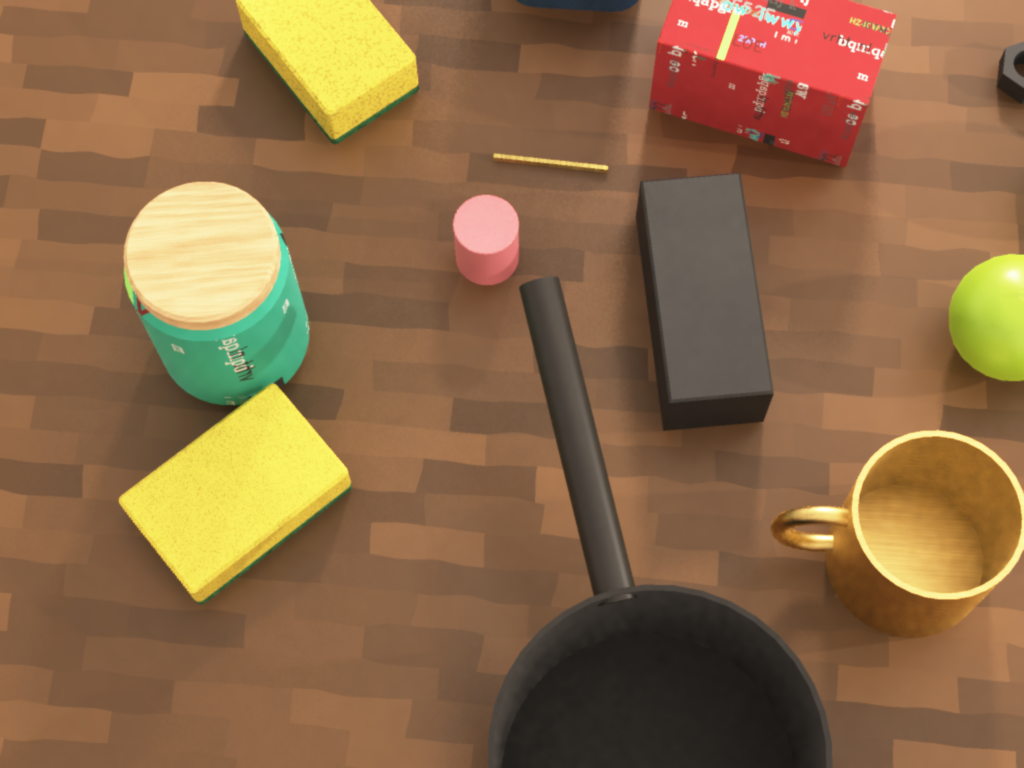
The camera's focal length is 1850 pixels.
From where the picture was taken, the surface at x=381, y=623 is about 1031 millimeters away.
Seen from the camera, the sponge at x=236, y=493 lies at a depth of 1026 millimeters.
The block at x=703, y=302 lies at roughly 1041 millimeters from the camera.
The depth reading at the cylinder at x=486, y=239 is 1061 millimeters.
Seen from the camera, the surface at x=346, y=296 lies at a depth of 1099 millimeters.
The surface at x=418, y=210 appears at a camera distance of 1118 millimeters.
